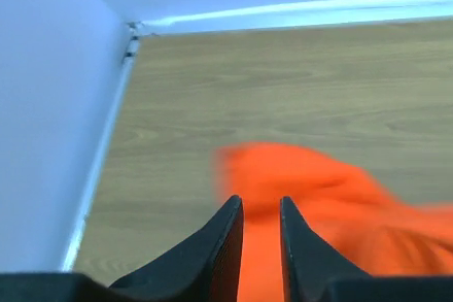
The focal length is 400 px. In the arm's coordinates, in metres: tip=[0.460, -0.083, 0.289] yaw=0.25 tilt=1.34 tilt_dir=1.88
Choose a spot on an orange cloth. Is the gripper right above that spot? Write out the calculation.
Orange cloth: pixel (389, 237)
Going straight down, the gripper lands at: (339, 294)
Offset right in the image ≈ 0.052 m
Offset up in the image ≈ 0.049 m
Image right, in the arm's axes = (cos(yaw), sin(yaw)) = (cos(0.25), sin(0.25)) = (0.969, 0.247)
Image up, in the arm's axes = (-sin(yaw), cos(yaw)) = (-0.247, 0.969)
Move = offset right × image right + offset up × image up = 0.052 × (0.969, 0.247) + 0.049 × (-0.247, 0.969) = (0.038, 0.060) m
Goal = tip + move = (0.460, -0.083) + (0.038, 0.060) = (0.498, -0.023) m
Distance to move = √(0.038² + 0.060²) = 0.071 m
Lined up (within 0.02 m)? 0.071 ≥ 0.02, so no
